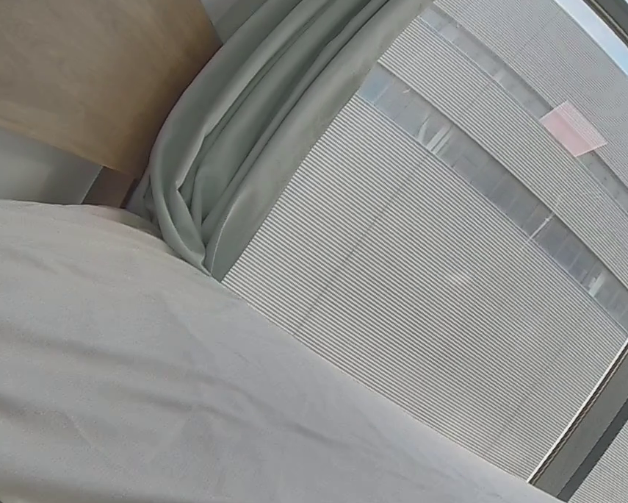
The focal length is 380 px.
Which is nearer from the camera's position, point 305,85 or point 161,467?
point 161,467

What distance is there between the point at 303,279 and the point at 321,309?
10.0 centimetres

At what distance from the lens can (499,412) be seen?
1075mm

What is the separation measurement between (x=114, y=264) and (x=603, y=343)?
56.63 inches

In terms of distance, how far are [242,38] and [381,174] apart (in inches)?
20.34

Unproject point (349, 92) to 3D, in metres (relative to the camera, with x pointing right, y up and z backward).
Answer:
(0.073, 0.421, -1.025)

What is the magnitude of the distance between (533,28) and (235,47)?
3.190 feet

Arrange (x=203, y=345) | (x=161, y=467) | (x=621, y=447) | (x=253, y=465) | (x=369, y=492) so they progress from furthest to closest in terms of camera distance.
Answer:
1. (x=621, y=447)
2. (x=203, y=345)
3. (x=369, y=492)
4. (x=253, y=465)
5. (x=161, y=467)

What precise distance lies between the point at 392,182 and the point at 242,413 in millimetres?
842

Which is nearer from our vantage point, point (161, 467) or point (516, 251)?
point (161, 467)

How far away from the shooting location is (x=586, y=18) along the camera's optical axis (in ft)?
3.708

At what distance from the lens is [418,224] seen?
3.680 ft

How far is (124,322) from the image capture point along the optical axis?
506 mm

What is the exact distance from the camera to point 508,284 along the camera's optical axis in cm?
109.6

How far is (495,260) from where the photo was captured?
1.103m

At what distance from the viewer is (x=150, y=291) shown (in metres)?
0.659

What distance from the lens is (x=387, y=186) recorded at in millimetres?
1132

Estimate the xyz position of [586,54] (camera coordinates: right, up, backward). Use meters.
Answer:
(0.897, 0.788, -1.119)

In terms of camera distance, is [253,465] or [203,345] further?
[203,345]

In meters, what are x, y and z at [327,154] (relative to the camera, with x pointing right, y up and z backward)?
(0.030, 0.281, -1.148)

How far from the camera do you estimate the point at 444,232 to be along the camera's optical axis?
1.117 m

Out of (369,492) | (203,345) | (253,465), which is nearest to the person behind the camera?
(253,465)

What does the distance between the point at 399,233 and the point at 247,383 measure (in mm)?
706
